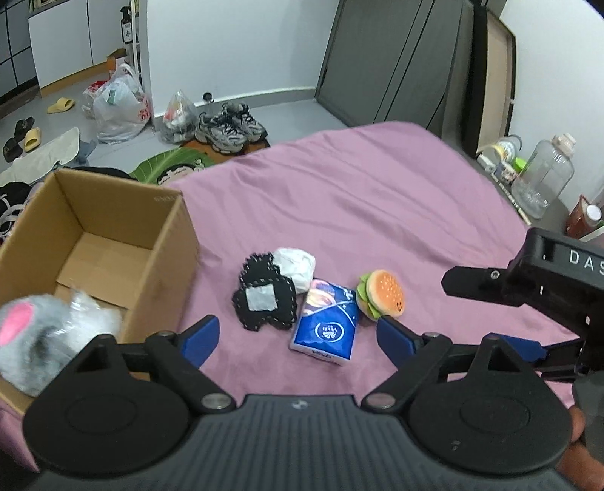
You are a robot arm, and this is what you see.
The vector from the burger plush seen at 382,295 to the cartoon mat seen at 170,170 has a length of 94 centimetres.
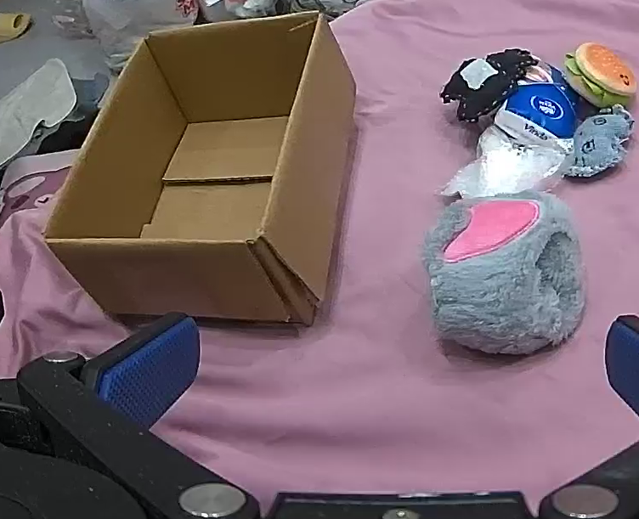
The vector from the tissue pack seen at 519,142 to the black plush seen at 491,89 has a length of 4 centimetres.
